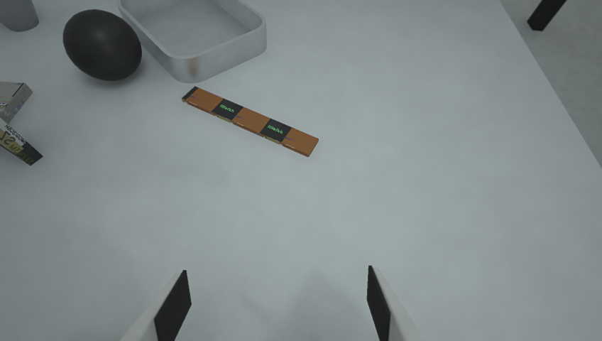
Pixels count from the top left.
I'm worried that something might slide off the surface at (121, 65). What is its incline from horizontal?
around 83°

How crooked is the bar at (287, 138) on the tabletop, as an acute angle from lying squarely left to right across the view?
around 27°

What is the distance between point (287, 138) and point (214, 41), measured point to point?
around 17.8 centimeters

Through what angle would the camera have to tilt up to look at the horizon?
around 56°

